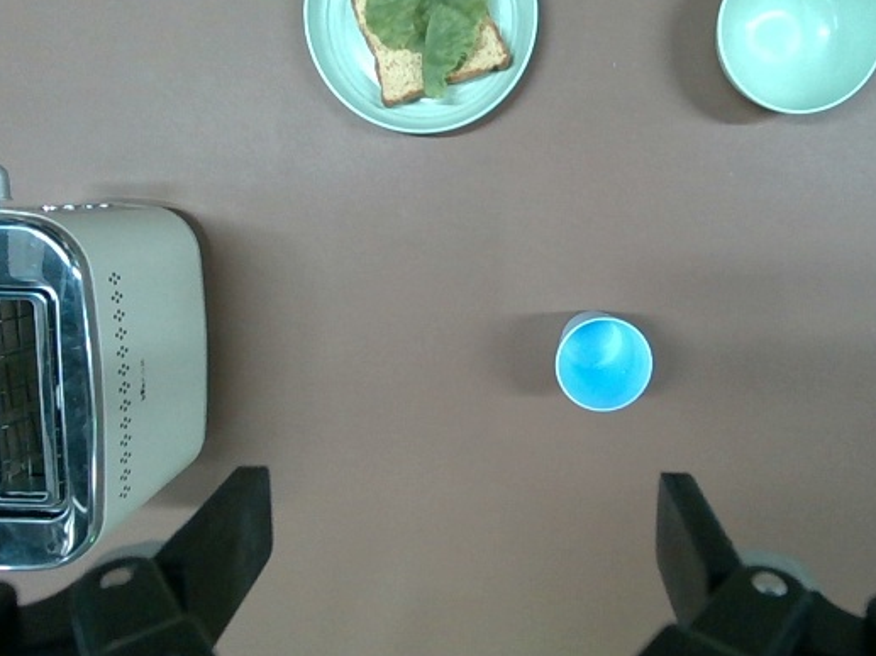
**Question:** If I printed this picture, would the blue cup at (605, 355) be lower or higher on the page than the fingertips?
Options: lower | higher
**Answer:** higher

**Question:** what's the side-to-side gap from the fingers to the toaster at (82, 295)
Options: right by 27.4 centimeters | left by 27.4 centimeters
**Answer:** left by 27.4 centimeters

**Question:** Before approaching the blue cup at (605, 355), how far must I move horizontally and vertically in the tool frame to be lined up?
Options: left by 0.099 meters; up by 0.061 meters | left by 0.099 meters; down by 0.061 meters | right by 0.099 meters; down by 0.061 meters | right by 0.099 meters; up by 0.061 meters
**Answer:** right by 0.099 meters; down by 0.061 meters

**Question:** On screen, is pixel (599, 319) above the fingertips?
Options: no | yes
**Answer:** yes

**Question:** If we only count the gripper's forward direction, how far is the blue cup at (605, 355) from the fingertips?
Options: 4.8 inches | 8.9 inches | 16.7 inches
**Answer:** 16.7 inches

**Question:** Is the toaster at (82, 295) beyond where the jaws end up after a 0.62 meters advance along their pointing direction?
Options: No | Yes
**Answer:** No

